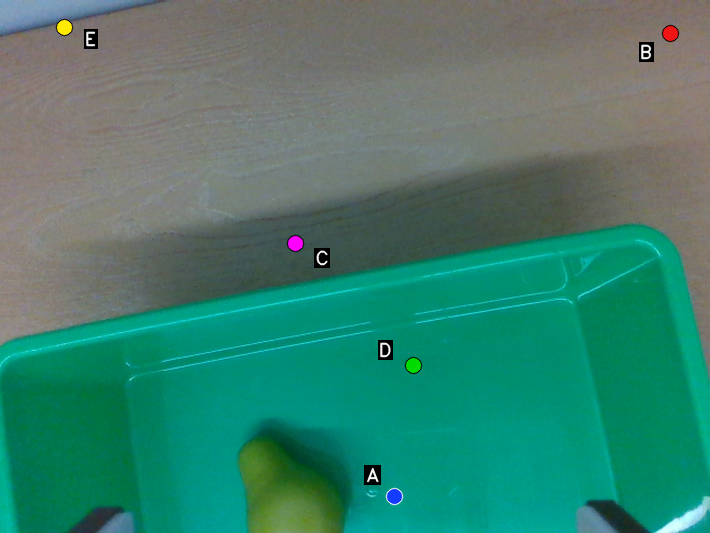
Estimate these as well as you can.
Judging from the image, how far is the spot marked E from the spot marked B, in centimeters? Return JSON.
{"value_cm": 47.4}
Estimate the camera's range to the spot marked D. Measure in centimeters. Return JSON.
{"value_cm": 50.3}
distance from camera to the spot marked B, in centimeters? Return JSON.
{"value_cm": 51.4}
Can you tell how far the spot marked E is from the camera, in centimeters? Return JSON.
{"value_cm": 55.4}
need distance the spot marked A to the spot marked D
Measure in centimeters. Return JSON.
{"value_cm": 9.5}
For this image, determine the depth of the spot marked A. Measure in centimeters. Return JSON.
{"value_cm": 49.6}
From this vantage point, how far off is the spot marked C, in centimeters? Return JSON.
{"value_cm": 52.4}
